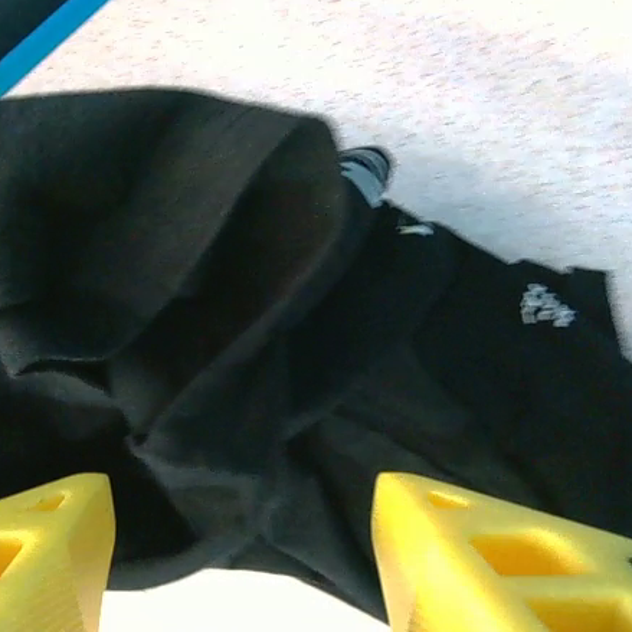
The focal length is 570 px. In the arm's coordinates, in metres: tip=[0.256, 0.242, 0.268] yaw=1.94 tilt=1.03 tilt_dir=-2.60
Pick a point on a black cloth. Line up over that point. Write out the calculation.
Black cloth: at (470, 366)
Going straight down, the gripper lands at: (369, 586)
Error right in the picture ≈ 0.066 m
Error up in the picture ≈ 0.102 m
Picture right, in the arm's axes = (cos(yaw), sin(yaw)) = (cos(1.94), sin(1.94)) = (-0.361, 0.933)
Picture up, in the arm's axes = (-sin(yaw), cos(yaw)) = (-0.933, -0.361)
Move = error right × picture right + error up × picture up = 0.066 × (-0.361, 0.933) + 0.102 × (-0.933, -0.361) = (-0.119, 0.025) m
Target = tip + move = (0.256, 0.242) + (-0.119, 0.025) = (0.137, 0.267) m
Length of the move = √((-0.119)² + 0.025²) = 0.122 m
Lined up before the move (within 0.02 m)? 0.122 ≥ 0.02, so no
